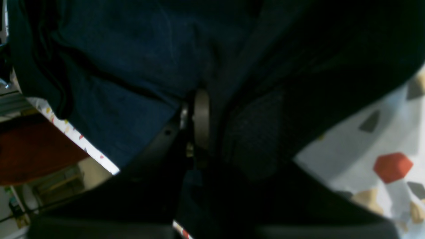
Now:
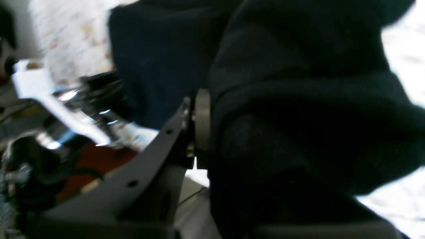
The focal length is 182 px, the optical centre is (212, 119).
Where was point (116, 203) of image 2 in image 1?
on the gripper
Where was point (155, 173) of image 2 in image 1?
on the gripper
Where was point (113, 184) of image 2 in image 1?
on the gripper
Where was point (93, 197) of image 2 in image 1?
on the gripper
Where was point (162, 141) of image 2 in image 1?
on the gripper
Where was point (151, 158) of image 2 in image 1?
on the gripper
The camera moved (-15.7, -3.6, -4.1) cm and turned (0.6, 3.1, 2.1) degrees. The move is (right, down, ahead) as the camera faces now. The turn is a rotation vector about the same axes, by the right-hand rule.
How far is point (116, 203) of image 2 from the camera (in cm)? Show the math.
Match in image 1: it moves with the camera, so can't triangulate
Estimated depth ≈ 5.0 cm
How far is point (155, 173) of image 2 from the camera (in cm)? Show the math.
Match in image 1: it moves with the camera, so can't triangulate
Estimated depth ≈ 6.2 cm
